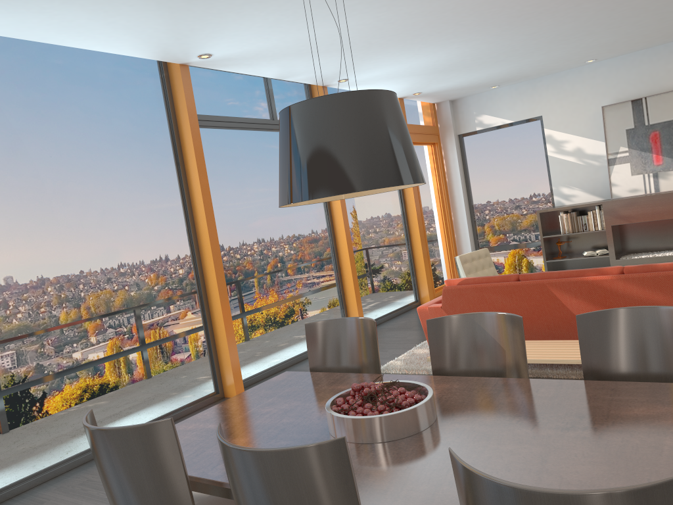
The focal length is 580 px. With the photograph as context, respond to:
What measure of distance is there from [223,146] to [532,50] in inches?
154

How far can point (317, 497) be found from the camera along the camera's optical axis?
151 cm

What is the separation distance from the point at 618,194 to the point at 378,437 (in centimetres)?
733

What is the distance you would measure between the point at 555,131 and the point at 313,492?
8481 mm

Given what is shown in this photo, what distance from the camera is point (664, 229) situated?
7.64m

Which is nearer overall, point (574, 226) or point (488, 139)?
point (574, 226)

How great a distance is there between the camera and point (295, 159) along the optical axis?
204 centimetres

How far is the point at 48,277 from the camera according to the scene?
4.35m

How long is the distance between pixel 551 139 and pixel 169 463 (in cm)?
834

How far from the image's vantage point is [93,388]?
4558mm

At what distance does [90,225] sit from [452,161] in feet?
21.5

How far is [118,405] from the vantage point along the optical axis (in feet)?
15.5

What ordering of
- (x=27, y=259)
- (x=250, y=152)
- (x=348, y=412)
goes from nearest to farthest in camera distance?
(x=348, y=412) → (x=27, y=259) → (x=250, y=152)

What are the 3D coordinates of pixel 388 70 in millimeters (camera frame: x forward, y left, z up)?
(6898, -611, 2091)

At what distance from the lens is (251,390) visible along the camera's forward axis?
9.98ft

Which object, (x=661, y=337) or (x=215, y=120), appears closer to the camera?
(x=661, y=337)

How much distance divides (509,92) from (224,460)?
869cm

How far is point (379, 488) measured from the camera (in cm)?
174

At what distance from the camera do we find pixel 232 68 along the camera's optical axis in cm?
578

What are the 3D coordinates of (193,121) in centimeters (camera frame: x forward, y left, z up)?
(541, 133, 117)

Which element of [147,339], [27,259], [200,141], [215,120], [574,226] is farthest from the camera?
[574,226]

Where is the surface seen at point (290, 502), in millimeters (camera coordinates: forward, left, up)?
(1519, 119, -665)
